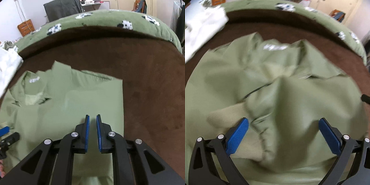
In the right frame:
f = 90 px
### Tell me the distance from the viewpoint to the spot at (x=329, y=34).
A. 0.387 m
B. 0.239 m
A

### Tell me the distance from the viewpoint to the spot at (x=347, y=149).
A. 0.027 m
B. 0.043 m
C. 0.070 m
B

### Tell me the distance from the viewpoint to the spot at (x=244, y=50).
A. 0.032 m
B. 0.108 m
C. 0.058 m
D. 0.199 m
D

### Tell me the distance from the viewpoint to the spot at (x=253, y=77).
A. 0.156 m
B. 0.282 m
A

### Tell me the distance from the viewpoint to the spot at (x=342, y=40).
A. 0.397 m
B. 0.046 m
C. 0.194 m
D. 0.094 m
A

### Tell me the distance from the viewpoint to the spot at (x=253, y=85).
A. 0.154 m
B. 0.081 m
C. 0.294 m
A

